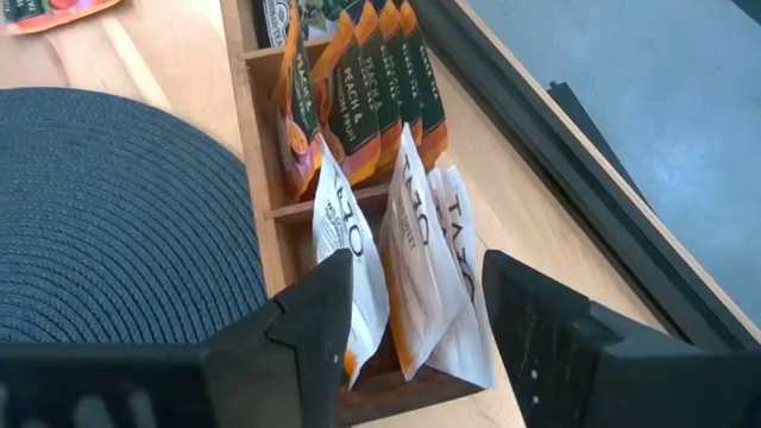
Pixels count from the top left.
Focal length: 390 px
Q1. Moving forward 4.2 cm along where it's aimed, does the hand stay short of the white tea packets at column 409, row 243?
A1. no

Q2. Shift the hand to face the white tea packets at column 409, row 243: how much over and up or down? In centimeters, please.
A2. The move is 0.1 cm left and 0.2 cm up.

